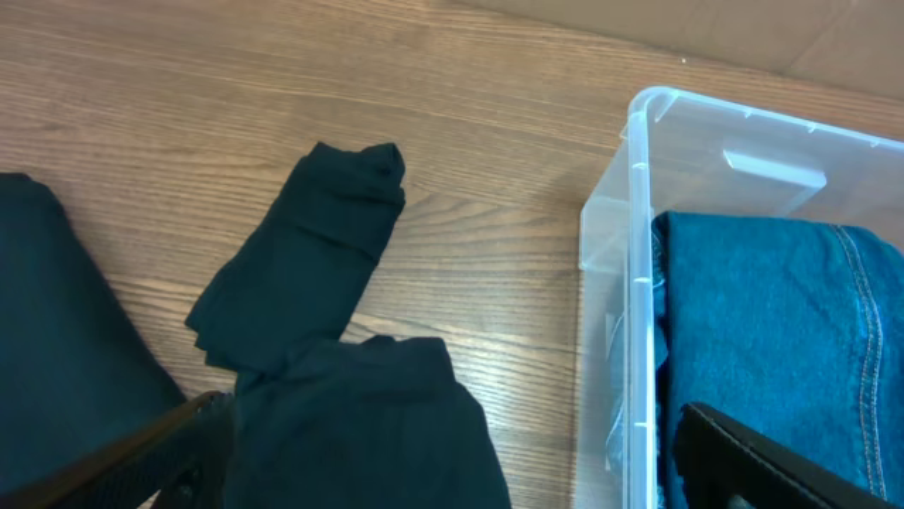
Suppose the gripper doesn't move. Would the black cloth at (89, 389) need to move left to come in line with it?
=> No
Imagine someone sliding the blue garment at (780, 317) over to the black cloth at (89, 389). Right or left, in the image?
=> left
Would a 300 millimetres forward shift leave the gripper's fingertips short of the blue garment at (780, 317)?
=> No
